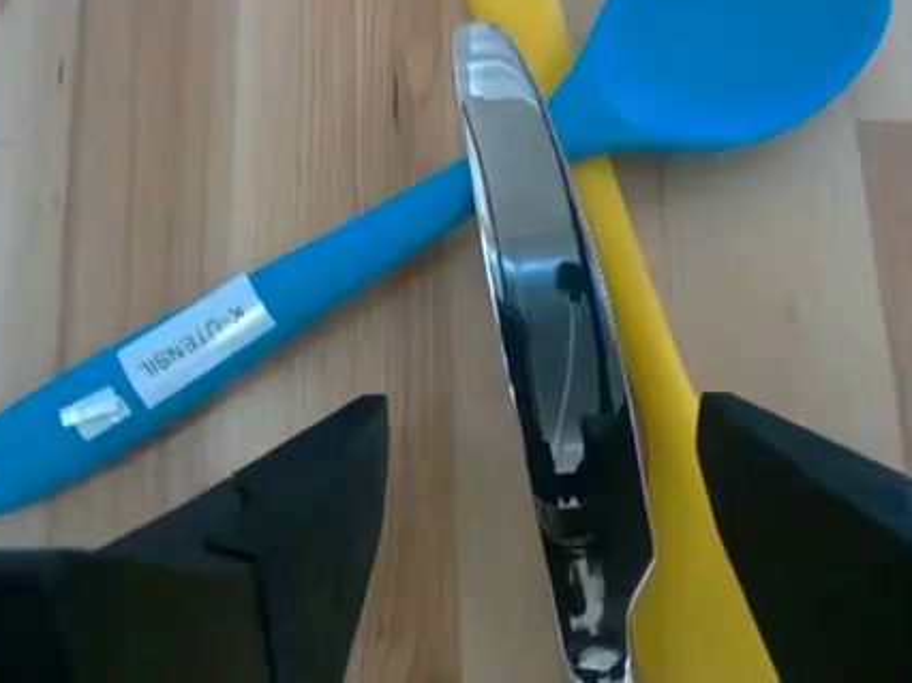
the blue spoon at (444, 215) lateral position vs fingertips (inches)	left: 0.7
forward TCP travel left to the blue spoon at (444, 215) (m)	0.026
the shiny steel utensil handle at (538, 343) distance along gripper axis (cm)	1.0
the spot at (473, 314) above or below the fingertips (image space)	above
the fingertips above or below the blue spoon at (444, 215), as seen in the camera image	below
